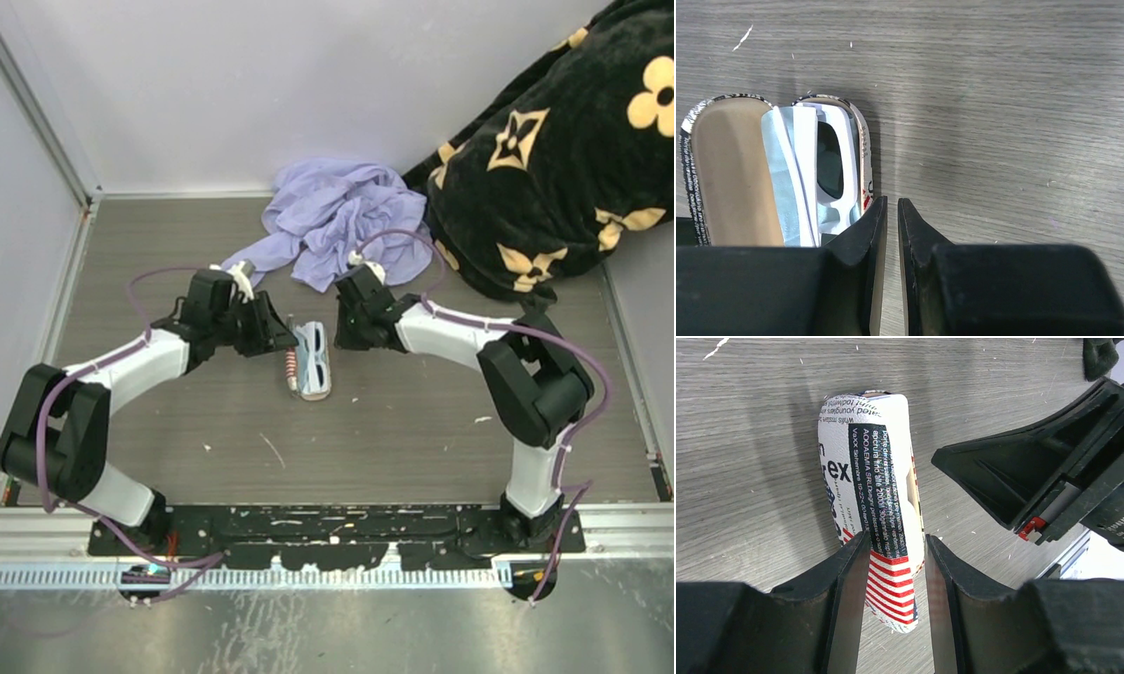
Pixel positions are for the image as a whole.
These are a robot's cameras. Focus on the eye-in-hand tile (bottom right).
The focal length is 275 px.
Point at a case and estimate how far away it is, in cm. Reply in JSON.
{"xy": [879, 478], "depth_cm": 13.7}
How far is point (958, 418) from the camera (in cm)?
27.4
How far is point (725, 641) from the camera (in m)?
0.033
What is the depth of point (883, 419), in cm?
13.0
